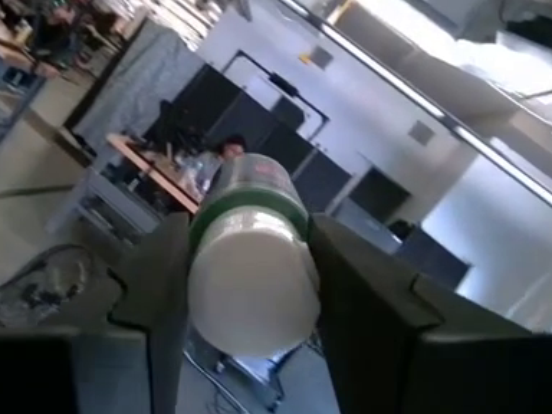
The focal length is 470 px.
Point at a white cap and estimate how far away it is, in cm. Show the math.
Position in the image: (253, 281)
Edge pixels: (253, 207), (253, 355)
Size in the image = 355 - 207 = 148 px
Actual size: about 2.9 cm
Distance = focal length * actual size / size in the image = 470 * 2.9 / 148 = 9.2 cm
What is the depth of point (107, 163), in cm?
318.0
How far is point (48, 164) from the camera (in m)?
4.339
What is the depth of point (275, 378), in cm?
333.2
